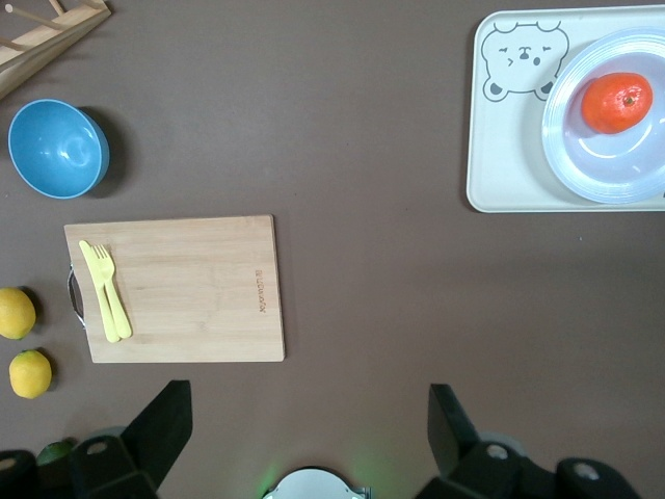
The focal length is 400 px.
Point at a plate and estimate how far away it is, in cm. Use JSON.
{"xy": [617, 168], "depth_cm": 57.0}
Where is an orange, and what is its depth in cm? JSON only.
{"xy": [617, 101], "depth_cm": 50.4}
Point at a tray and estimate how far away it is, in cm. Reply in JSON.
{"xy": [511, 179], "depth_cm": 58.0}
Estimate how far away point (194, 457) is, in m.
0.724
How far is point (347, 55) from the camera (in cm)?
55.7
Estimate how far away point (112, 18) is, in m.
0.562
